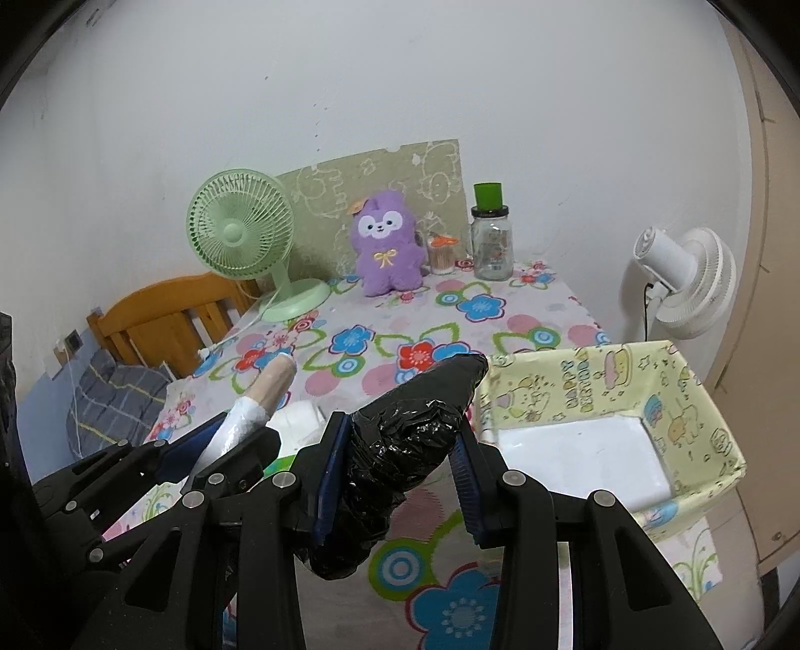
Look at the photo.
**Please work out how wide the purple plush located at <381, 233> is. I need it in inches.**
5.0

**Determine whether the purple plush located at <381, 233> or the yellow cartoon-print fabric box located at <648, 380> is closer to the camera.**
yellow cartoon-print fabric box

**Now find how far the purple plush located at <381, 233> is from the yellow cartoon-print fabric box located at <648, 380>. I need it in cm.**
51.6

